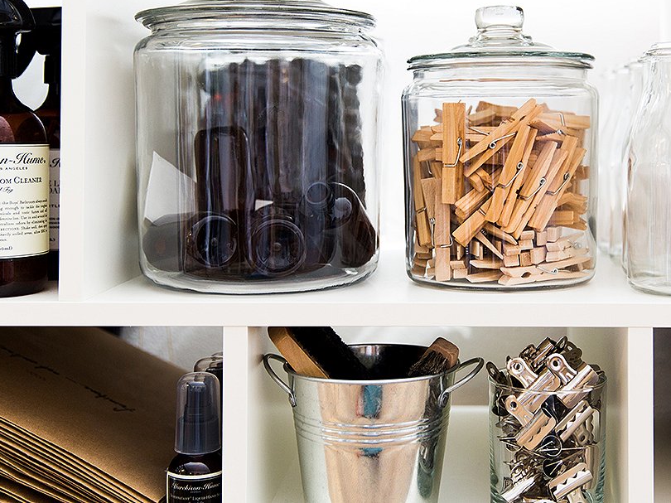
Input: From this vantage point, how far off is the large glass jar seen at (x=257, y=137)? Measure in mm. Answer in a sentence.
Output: The large glass jar seen at (x=257, y=137) lies at roughly 891 mm from the camera.
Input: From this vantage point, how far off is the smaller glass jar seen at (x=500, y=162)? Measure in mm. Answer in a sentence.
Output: The smaller glass jar seen at (x=500, y=162) lies at roughly 900 mm from the camera.
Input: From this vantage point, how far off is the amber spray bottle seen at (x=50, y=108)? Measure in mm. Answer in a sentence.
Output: The amber spray bottle seen at (x=50, y=108) lies at roughly 1003 mm from the camera.
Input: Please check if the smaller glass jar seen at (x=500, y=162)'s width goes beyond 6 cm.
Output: Yes.
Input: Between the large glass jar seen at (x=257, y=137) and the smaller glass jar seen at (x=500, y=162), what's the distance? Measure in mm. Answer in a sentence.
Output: The real-world distance between the large glass jar seen at (x=257, y=137) and the smaller glass jar seen at (x=500, y=162) is approximately 179 mm.
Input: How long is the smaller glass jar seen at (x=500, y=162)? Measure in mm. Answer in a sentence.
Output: The object referred to as the smaller glass jar seen at (x=500, y=162) is roughly 209 mm long.
